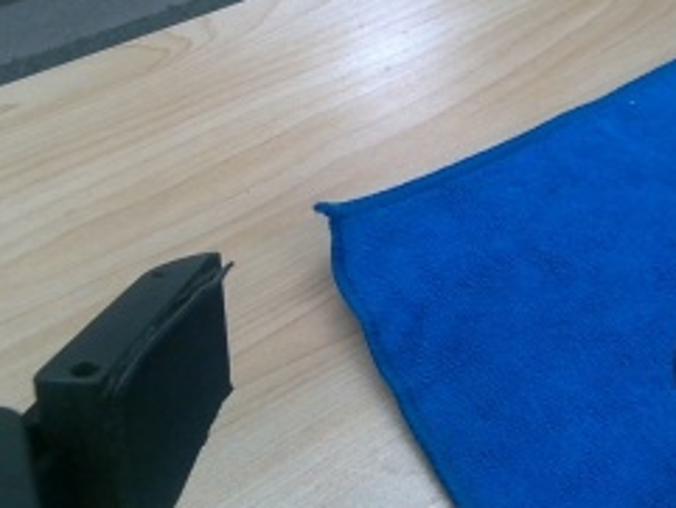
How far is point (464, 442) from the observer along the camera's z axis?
18.2 cm

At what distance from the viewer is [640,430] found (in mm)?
180

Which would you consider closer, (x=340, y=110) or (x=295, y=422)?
(x=295, y=422)

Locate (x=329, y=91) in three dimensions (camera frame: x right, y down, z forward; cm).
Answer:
(-0.3, -7.4, 27.8)

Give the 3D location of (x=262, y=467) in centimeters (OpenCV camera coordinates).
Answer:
(-2.2, 6.3, 18.2)

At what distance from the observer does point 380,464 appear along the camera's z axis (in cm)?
18.1

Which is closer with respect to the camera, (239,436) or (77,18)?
(239,436)

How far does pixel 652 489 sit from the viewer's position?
0.170m

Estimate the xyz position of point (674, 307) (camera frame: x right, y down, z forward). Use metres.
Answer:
(0.119, 0.019, 0.205)

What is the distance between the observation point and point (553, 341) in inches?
7.85

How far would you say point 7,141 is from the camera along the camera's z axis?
0.873 feet

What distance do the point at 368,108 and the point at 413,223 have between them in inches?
2.69

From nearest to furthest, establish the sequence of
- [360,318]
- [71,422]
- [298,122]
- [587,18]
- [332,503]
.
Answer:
[71,422], [332,503], [360,318], [298,122], [587,18]

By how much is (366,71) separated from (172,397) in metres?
0.233

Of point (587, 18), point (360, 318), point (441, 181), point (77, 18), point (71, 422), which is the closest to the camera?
point (71, 422)

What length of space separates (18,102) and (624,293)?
26.5 cm

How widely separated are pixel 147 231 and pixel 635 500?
188mm

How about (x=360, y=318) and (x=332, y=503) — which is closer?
(x=332, y=503)

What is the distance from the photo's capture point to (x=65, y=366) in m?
0.069

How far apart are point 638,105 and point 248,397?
0.691ft

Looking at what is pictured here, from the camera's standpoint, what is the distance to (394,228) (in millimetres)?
229

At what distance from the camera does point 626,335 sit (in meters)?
0.199
